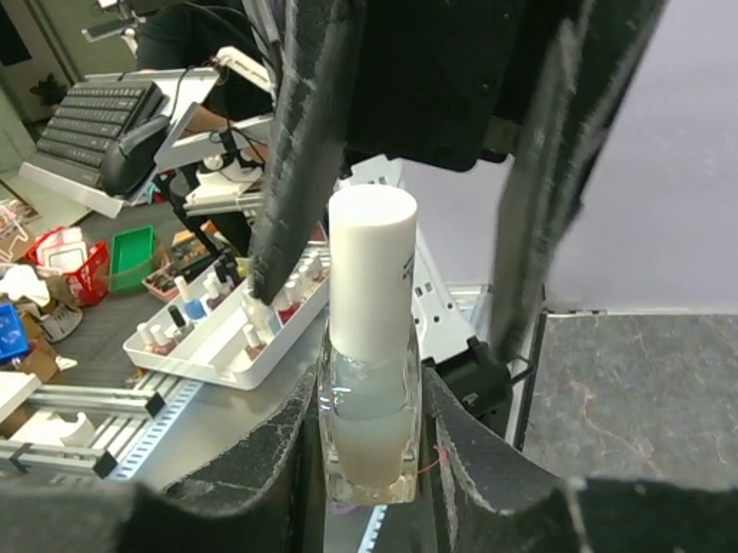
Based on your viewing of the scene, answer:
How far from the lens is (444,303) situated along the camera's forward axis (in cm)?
51.0

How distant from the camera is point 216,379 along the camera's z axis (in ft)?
2.656

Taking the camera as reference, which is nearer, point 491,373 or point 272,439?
point 272,439

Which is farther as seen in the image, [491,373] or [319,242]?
[319,242]

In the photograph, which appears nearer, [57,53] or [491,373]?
[491,373]

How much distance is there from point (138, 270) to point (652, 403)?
9.509 ft

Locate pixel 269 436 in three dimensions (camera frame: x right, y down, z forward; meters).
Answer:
(-0.018, 0.030, 0.103)

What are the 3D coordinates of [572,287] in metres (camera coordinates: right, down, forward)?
(0.296, 0.017, 0.802)

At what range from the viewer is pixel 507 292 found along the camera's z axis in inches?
4.14

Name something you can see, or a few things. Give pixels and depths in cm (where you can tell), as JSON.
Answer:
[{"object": "white cap", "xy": [372, 263], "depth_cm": 9.5}, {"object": "small clear bottle", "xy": [374, 436]}]

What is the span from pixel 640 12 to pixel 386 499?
111mm

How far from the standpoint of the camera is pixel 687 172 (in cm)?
65.7

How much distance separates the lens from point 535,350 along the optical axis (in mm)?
707

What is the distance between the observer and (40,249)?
303.9 cm

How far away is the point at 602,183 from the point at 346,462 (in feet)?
2.222

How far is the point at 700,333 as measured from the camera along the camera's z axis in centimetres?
65.3

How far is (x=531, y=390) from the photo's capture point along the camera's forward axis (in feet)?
2.132

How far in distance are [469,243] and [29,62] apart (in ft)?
16.382
